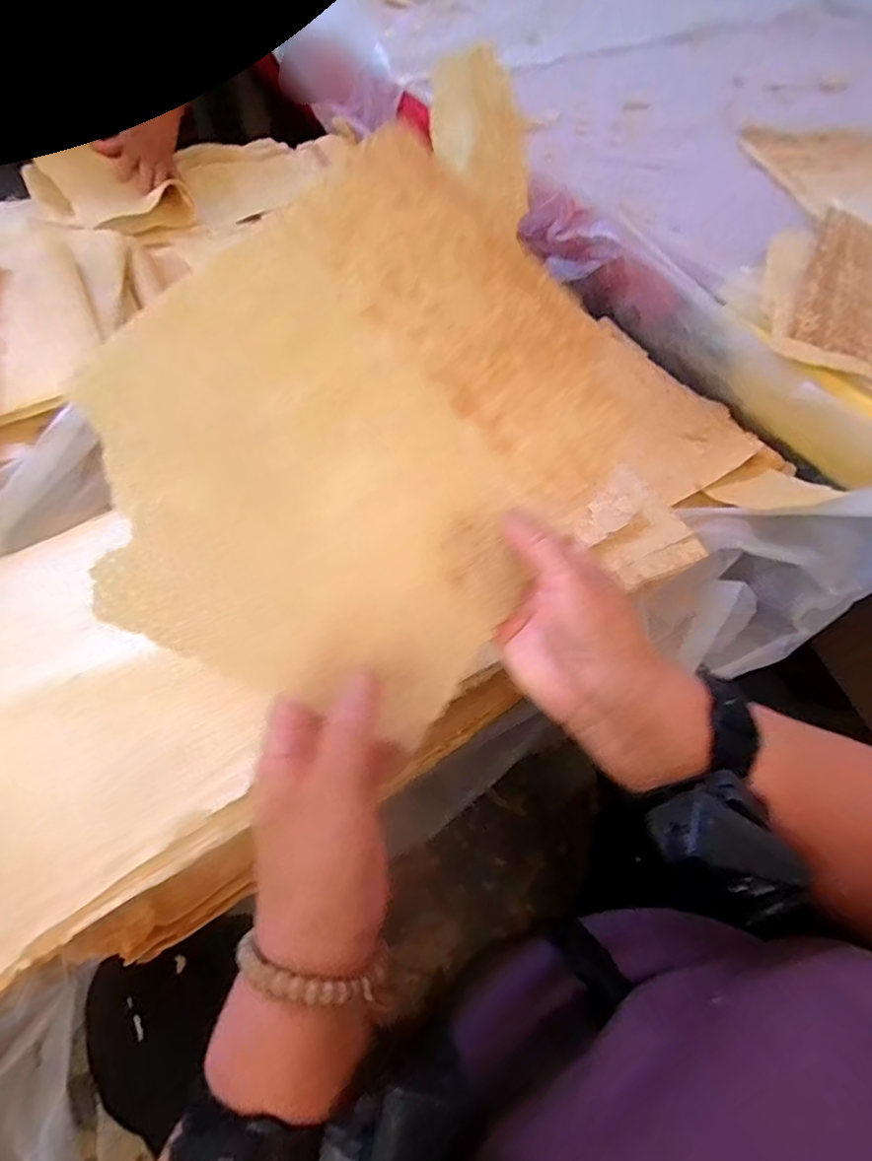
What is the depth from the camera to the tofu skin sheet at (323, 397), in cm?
31.4
